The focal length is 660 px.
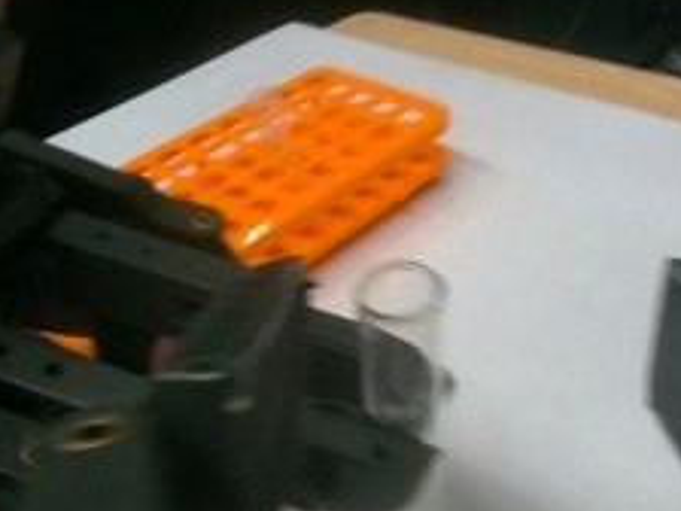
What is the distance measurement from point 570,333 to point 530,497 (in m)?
0.09

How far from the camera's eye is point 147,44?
1143 mm

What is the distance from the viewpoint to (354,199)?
1.241ft

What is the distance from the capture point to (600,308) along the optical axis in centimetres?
30.6

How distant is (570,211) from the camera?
368 millimetres

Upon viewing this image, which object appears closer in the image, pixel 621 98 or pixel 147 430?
pixel 147 430

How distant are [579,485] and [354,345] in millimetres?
146

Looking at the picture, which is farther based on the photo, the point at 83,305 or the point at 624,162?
the point at 624,162

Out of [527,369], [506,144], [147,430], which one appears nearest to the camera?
[147,430]

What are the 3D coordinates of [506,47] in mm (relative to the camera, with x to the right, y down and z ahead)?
(153, -191, 595)

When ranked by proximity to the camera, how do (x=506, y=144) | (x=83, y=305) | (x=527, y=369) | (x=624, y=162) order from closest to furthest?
1. (x=83, y=305)
2. (x=527, y=369)
3. (x=624, y=162)
4. (x=506, y=144)

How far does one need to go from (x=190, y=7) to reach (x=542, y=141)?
0.94 m

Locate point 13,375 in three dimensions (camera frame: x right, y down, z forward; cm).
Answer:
(-5.6, 2.1, 12.0)

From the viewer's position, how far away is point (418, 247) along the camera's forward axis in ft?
1.21

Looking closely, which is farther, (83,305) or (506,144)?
(506,144)

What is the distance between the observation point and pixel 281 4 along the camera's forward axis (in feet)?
4.57

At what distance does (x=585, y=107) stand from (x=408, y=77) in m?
0.15

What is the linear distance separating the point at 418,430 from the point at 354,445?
0.040ft

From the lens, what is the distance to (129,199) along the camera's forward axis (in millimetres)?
153

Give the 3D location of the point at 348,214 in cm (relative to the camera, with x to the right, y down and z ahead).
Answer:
(0.6, -2.3, 37.2)

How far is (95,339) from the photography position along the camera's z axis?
0.16 metres

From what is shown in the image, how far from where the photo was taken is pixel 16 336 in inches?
4.97

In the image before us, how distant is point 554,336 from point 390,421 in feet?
0.66
